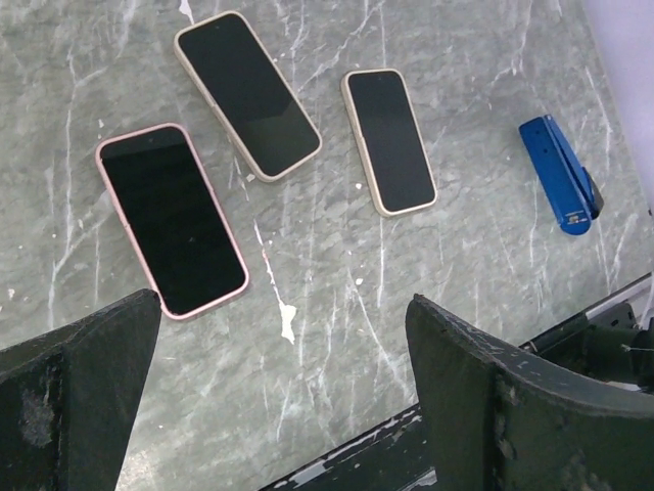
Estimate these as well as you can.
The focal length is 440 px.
Is point (106, 322) out past 20 cm from the camera? (Y/N)
Answer:
N
How much distance separates the camera from point (445, 133)? Answer in cm.
Answer:
51.0
Camera distance of point (111, 152)? Answer in cm.
Answer:
32.9
If you stretched a string from point (106, 322) straight to point (160, 212), how long would it be? Answer in cm.
Answer:
25.1
Camera-to-point (160, 212) range? Answer in cm.
Answer:
34.0
Would you say point (156, 354) lies more than 58 cm from where the camera is? (Y/N)
Answer:
N
How far is point (171, 174) from where the picture was taken? Answer in cm.
Answer:
34.8
